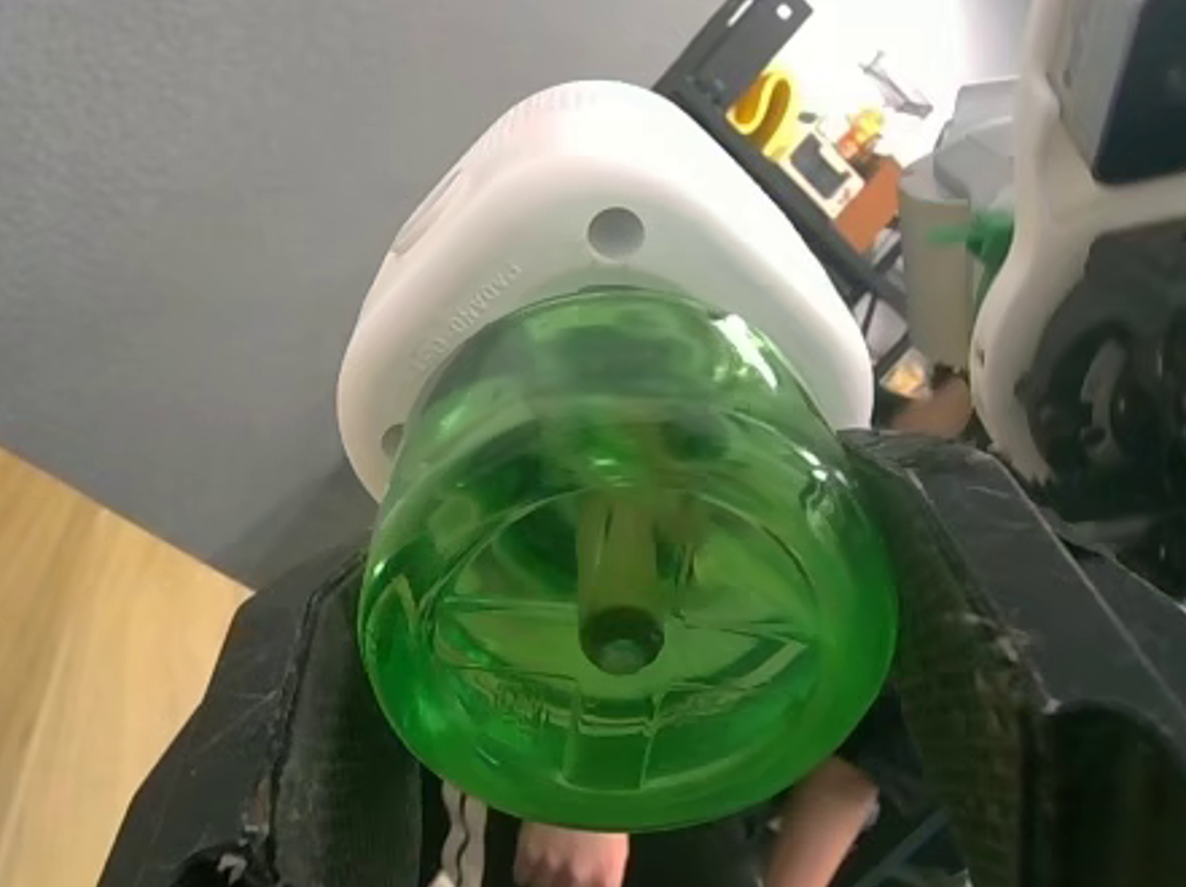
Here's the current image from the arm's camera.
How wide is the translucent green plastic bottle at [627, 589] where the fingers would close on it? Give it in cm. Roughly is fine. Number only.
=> 4
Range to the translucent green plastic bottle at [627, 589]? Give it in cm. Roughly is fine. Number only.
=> 8
